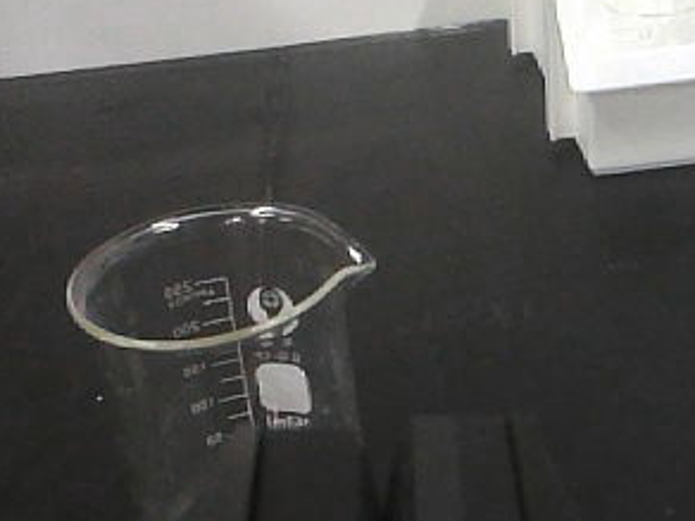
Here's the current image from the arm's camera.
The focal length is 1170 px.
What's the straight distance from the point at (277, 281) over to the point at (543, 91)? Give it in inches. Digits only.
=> 13.9
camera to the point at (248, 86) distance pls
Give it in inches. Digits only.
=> 29.2
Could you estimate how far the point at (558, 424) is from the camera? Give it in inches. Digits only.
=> 15.9
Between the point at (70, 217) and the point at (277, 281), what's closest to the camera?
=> point at (277, 281)
